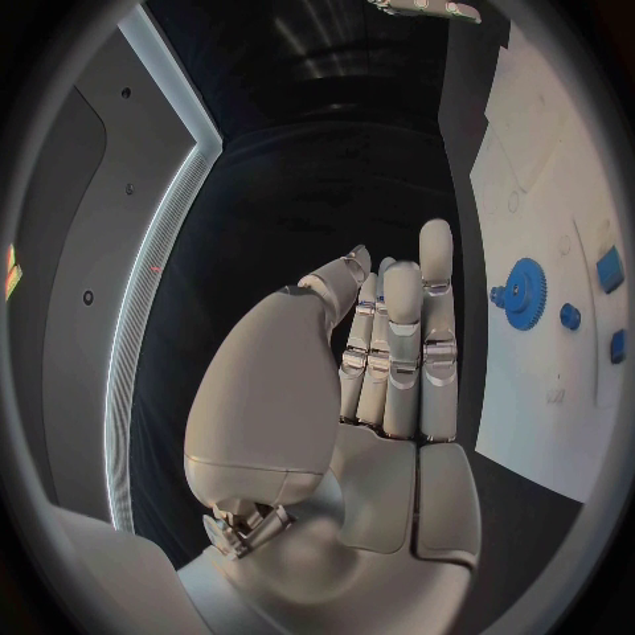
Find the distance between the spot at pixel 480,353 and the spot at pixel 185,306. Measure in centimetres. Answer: 119.9 centimetres
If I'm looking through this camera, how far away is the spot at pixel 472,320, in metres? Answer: 0.243 metres
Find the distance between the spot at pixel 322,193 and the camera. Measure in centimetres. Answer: 76.0 centimetres
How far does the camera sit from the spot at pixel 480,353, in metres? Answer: 0.207 metres
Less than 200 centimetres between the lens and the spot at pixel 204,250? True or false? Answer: true
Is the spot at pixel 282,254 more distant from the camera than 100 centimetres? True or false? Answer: false
